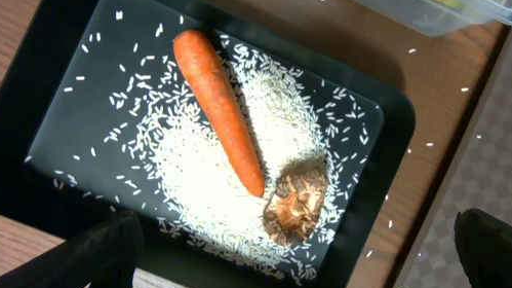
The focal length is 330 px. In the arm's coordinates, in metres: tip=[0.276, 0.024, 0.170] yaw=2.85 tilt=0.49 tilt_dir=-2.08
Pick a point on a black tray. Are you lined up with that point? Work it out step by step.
Black tray: at (38, 112)
Where the gripper would land: (273, 155)
Gap right in the image ≈ -0.179 m
Gap up in the image ≈ 0.033 m
Image right, in the arm's axes = (cos(yaw), sin(yaw)) = (cos(2.85), sin(2.85)) = (-0.958, 0.287)
Image up, in the arm's axes = (-sin(yaw), cos(yaw)) = (-0.287, -0.958)
Move = gap right × image right + gap up × image up = -0.179 × (-0.958, 0.287) + 0.033 × (-0.287, -0.958) = (0.162, -0.083) m
New position = tip + move = (0.276, 0.024) + (0.162, -0.083) = (0.438, -0.059) m
Length of the move = √(0.162² + (-0.083)²) = 0.182 m
Lined up (within 0.02 m)? 0.182 ≥ 0.02, so no
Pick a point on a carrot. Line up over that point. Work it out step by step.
Carrot: at (196, 56)
Where the gripper would land: (273, 155)
Gap right in the image ≈ -0.057 m
Gap up in the image ≈ 0.074 m
Image right, in the arm's axes = (cos(yaw), sin(yaw)) = (cos(2.85), sin(2.85)) = (-0.958, 0.287)
Image up, in the arm's axes = (-sin(yaw), cos(yaw)) = (-0.287, -0.958)
Move = gap right × image right + gap up × image up = -0.057 × (-0.958, 0.287) + 0.074 × (-0.287, -0.958) = (0.033, -0.087) m
New position = tip + move = (0.276, 0.024) + (0.033, -0.087) = (0.309, -0.063) m
Length of the move = √(0.033² + (-0.087)²) = 0.093 m
Lined up already (within 0.02 m)? 0.093 ≥ 0.02, so no
